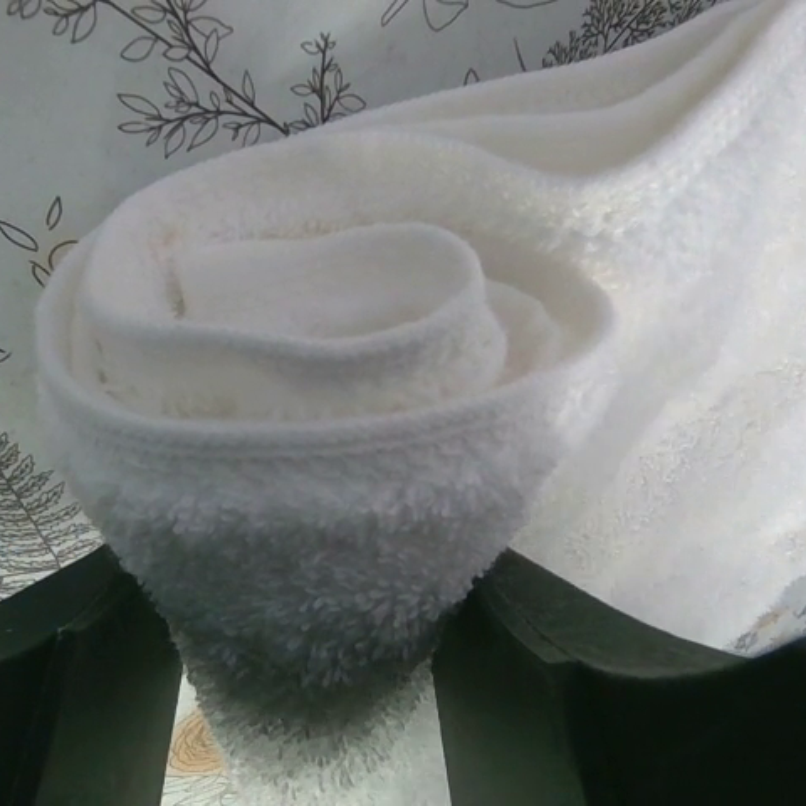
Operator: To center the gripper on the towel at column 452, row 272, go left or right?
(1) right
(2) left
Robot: (1)
